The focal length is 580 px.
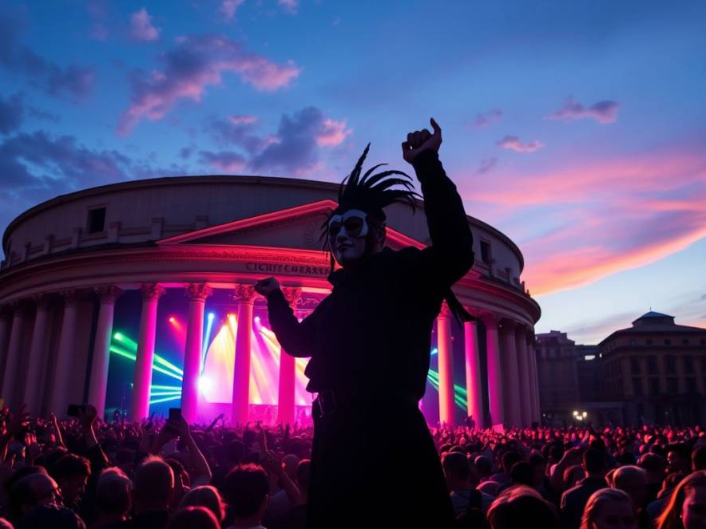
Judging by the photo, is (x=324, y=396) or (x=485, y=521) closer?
(x=324, y=396)

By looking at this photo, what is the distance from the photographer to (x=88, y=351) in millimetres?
33341

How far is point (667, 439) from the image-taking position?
14.1 metres

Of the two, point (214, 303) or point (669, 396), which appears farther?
point (669, 396)

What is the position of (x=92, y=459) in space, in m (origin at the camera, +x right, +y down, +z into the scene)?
(-3.13, 2.35, 6.88)

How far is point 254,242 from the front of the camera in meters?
31.0

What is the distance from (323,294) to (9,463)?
25628mm

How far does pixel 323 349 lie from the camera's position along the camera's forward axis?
310 cm

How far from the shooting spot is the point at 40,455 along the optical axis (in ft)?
24.3

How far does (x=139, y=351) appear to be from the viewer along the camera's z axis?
2925cm

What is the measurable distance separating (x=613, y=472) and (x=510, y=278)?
42761mm

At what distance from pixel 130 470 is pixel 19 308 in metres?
33.4

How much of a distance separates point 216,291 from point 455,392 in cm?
1747

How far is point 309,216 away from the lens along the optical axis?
104ft

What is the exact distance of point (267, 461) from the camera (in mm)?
6287

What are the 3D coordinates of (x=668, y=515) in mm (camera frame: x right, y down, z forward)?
(2054, 1633, 3888)

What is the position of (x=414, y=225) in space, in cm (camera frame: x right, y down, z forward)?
(419, -266, 3981)

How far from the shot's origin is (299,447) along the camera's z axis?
9261 mm

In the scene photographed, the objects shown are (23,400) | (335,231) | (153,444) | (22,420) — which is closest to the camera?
(335,231)

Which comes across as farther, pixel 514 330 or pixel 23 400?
pixel 514 330

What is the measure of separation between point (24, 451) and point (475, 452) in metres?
7.76

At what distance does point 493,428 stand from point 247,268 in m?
16.3

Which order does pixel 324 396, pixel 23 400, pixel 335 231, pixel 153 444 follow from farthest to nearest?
1. pixel 23 400
2. pixel 153 444
3. pixel 335 231
4. pixel 324 396
